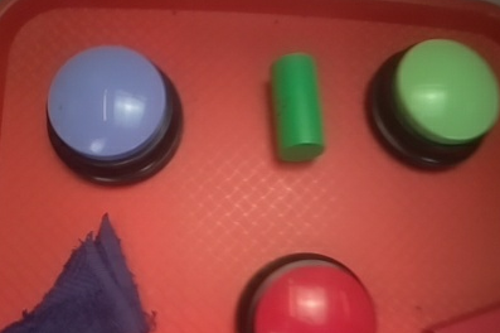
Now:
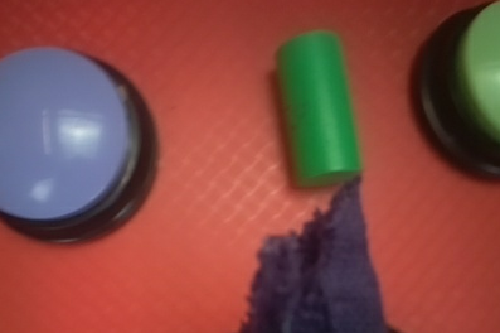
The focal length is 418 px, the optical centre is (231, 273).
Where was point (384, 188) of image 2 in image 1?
[343, 168]
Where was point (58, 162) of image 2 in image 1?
[115, 119]
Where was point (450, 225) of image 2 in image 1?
[391, 199]
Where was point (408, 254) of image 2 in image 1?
[359, 217]
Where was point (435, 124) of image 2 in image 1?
[380, 124]
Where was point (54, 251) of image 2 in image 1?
[99, 191]
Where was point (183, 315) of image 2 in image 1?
[188, 246]
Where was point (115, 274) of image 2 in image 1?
[141, 211]
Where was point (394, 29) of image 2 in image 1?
[355, 60]
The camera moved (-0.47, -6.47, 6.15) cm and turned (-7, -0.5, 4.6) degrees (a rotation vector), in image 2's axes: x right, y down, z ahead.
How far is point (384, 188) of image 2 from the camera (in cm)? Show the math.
In image 1: (343, 168)
Lens distortion: small
With the camera's turn undone = (343, 168) rotated by (7, 0.5, -4.6) degrees = (340, 102)
Disparity in y = 102 - 188 = -86 px
Pixels from centre = 102 - 273 = -171 px
Depth = (focal length * move down - pixels from centre * move ahead) / disparity = (418 * (-6.47) - (-171) * 6.15) / (-86) = (-2704.46 - (-1051.65)) / (-86) = -1652.81 / (-86) = 19.2 cm
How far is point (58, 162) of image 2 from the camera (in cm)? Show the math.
In image 1: (115, 119)
Lens distortion: small
With the camera's turn undone = (115, 119) rotated by (7, 0.5, -4.6) degrees = (98, 69)
Disparity in y = 69 - 162 = -93 px
Pixels from centre = 69 - 273 = -204 px
Depth = (focal length * move down - pixels from centre * move ahead) / disparity = (418 * (-6.47) - (-204) * 6.15) / (-93) = (-2704.46 - (-1254.6)) / (-93) = -1449.86 / (-93) = 15.6 cm
